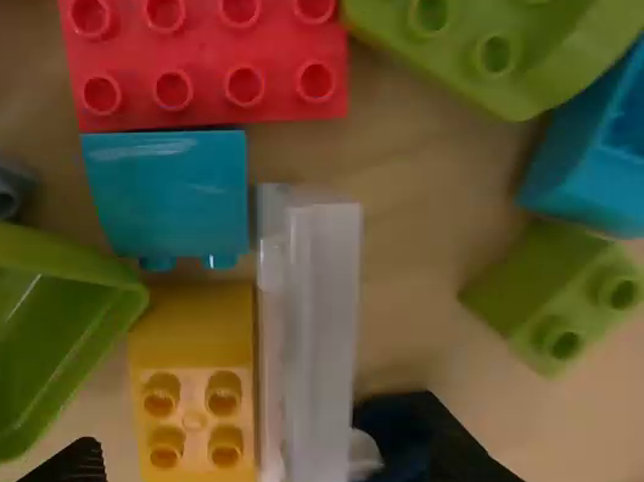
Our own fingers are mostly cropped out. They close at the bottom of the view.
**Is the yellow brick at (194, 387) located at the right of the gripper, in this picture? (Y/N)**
N.

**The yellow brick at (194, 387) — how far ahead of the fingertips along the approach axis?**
Around 2.7 centimeters.

